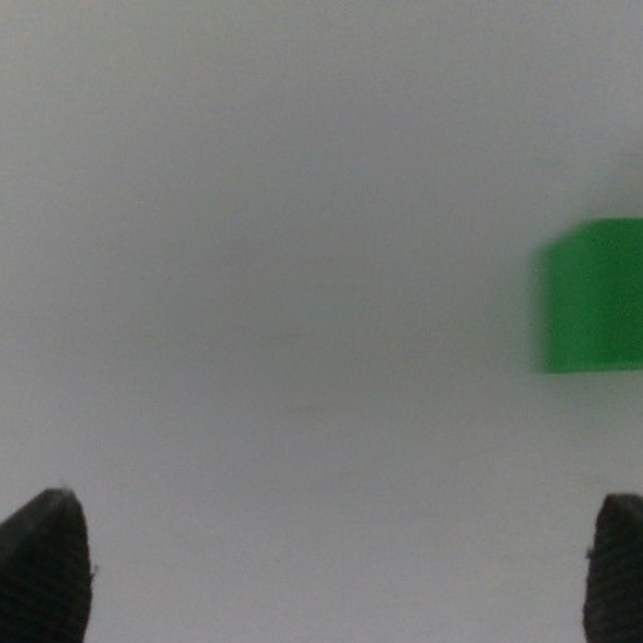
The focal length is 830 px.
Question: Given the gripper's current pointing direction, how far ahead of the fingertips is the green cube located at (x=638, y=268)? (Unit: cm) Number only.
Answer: 16.4

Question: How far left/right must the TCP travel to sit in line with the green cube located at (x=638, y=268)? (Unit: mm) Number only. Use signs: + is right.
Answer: 106

